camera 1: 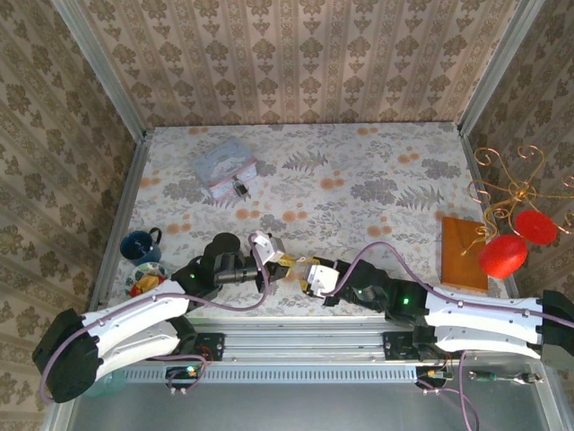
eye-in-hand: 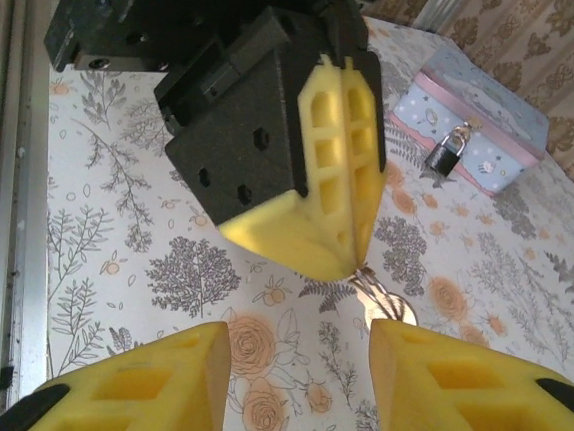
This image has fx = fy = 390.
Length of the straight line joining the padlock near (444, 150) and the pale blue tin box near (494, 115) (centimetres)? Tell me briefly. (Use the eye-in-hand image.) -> Roughly 7.2 cm in a straight line.
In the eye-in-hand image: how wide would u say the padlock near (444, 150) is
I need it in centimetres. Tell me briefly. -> Just about 2.9 cm.
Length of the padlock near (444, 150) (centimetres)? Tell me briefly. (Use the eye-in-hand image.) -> About 6.7 cm.
